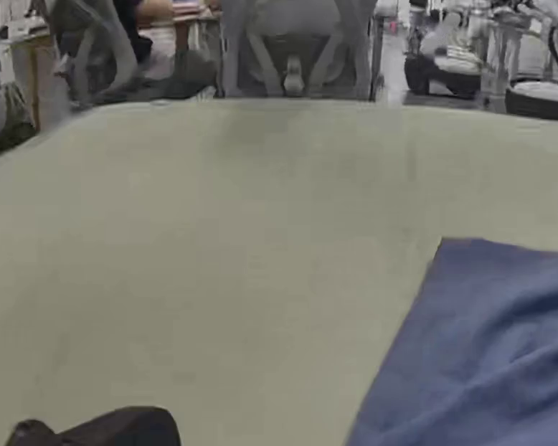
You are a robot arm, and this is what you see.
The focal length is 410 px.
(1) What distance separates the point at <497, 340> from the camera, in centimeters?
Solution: The camera is 26.3 cm from the point at <497, 340>.
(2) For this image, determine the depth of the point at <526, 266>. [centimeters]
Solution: Estimated at 32.8 cm.
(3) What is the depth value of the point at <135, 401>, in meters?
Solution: Approximately 0.254 m.
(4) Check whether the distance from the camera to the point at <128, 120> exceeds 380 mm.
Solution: yes
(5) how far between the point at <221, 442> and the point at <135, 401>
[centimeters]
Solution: Looks like 7.0 cm.
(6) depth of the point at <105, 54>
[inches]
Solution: That's 53.8 in.
